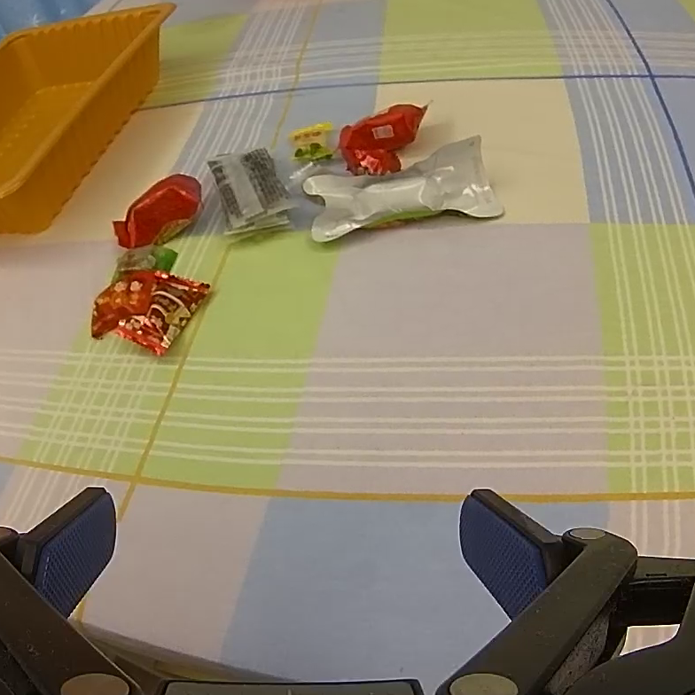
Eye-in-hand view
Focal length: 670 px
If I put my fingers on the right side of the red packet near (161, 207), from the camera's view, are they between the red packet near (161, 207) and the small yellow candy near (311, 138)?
Yes.

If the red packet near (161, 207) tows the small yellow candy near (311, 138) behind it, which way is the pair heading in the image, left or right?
Left.

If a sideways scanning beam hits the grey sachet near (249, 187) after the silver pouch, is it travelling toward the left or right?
Left.

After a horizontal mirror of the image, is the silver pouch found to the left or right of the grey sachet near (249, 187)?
Left.

